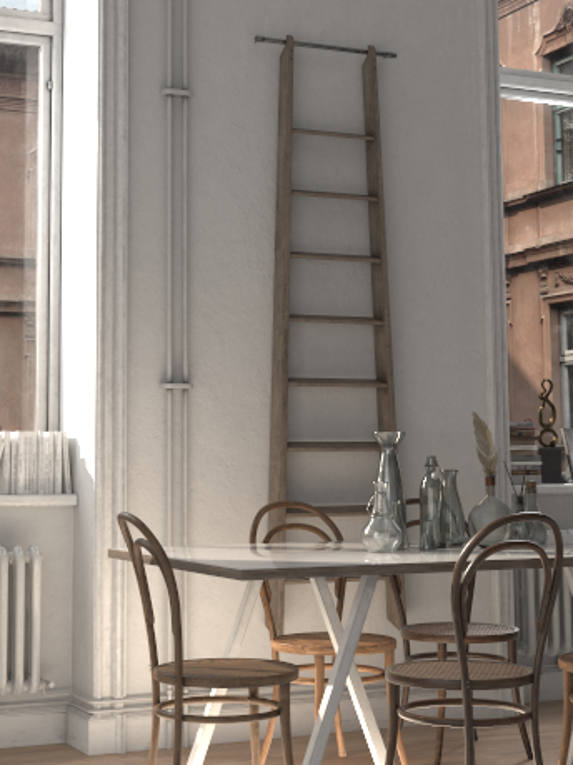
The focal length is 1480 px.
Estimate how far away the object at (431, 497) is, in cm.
490.3
